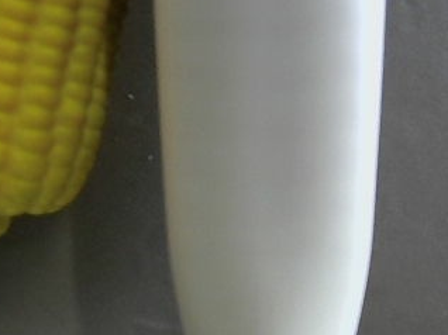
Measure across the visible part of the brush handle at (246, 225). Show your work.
True size ≈ 3.7 cm
Edge pixels: (168, 225), (372, 225)
Size in pixels = 372 - 168 = 204 px
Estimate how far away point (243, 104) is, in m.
0.11
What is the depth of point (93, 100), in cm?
14.4
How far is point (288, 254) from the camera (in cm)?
10.9
